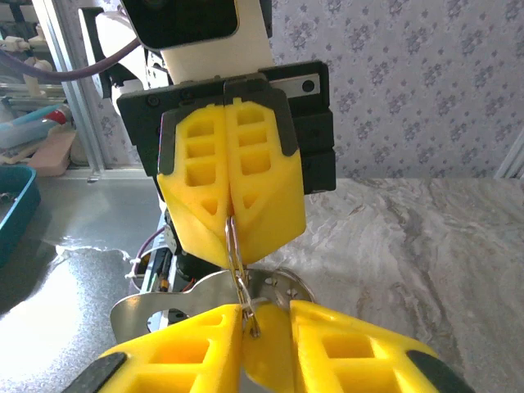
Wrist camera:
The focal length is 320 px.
Q: in the gripper's own frame, how should the end effector translate to align with the key at column 244, row 293?
Left 0.7 centimeters / up 0.3 centimeters
To get my fingers lined up with the flat silvery plate at column 214, row 290, which way and how far do I move sideways?
a: left 2.1 centimeters
b: right 2.1 centimeters
a
